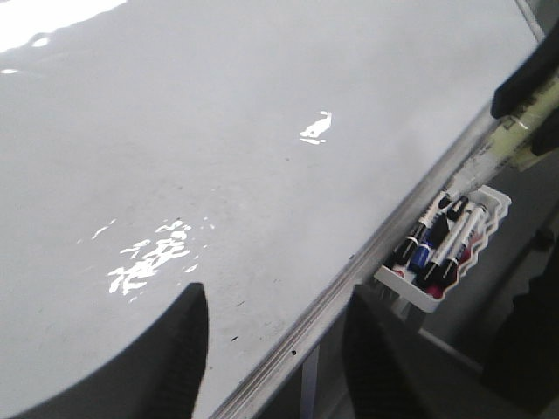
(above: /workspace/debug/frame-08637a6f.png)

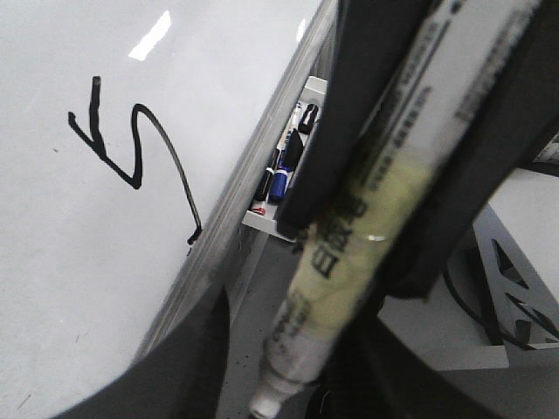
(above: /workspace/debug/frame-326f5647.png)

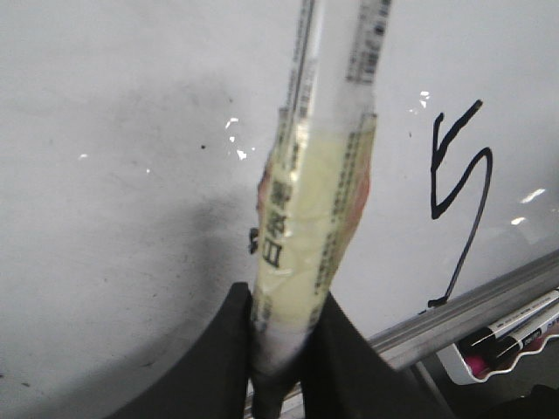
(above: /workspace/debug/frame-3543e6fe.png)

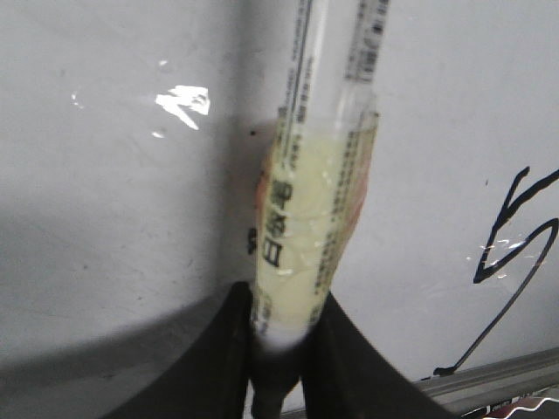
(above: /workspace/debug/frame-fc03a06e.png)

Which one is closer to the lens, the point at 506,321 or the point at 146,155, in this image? The point at 146,155.
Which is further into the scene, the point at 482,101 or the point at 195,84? The point at 482,101.
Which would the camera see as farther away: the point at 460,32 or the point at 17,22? The point at 460,32.
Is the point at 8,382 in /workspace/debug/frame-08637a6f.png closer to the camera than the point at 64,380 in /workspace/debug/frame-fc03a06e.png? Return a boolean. False
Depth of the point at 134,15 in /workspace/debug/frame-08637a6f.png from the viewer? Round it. ~24 cm.
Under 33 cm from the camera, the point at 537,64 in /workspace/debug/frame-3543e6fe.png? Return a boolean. True
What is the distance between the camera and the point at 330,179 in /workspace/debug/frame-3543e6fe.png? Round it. ~7 cm.
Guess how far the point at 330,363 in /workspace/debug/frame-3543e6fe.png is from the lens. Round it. ~8 cm.
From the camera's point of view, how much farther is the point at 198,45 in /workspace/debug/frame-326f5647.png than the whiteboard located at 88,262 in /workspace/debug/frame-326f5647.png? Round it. ~7 cm.
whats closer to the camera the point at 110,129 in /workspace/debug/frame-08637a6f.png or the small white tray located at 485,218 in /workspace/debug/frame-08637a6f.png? The point at 110,129 in /workspace/debug/frame-08637a6f.png.
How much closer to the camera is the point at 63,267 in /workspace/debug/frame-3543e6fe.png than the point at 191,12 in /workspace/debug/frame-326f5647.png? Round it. 13 cm.
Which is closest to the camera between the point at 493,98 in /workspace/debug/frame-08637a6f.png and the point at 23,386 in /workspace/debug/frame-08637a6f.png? The point at 23,386 in /workspace/debug/frame-08637a6f.png.
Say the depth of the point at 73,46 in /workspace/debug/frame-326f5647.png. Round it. ~20 cm.
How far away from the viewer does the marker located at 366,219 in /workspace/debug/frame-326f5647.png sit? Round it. ~8 cm.
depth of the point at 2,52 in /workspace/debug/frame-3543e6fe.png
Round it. ~10 cm.
